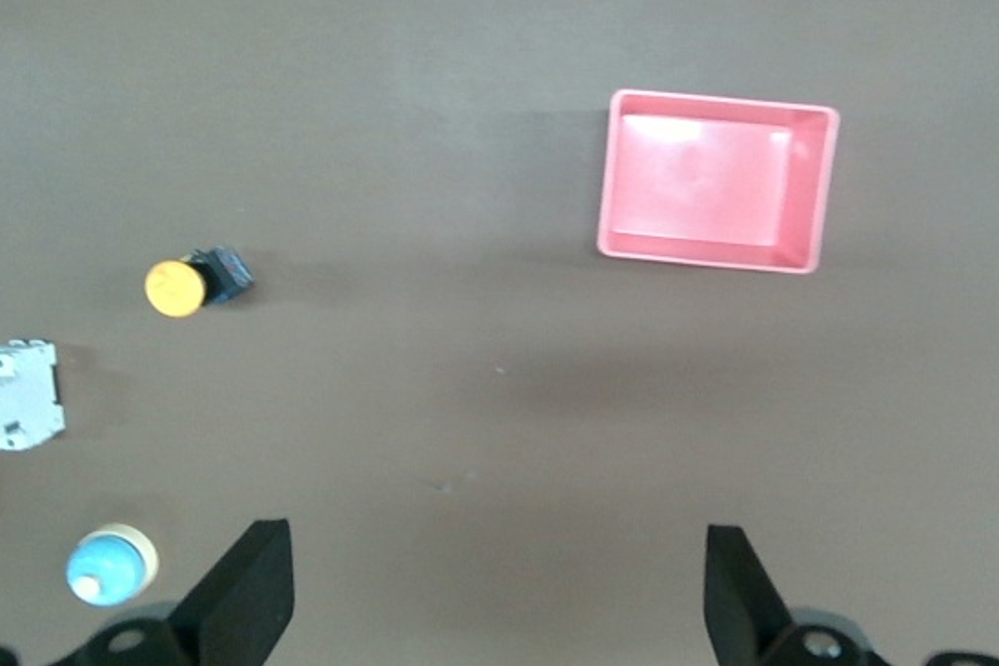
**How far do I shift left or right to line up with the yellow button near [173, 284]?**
left: 24.1 cm

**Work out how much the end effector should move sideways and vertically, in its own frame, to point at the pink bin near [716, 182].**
right: 13.7 cm, up: 9.5 cm

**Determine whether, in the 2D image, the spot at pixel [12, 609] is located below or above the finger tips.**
below

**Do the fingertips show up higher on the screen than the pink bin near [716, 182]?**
no

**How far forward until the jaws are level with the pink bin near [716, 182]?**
roughly 37.5 cm

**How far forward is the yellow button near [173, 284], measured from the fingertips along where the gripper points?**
roughly 31.5 cm

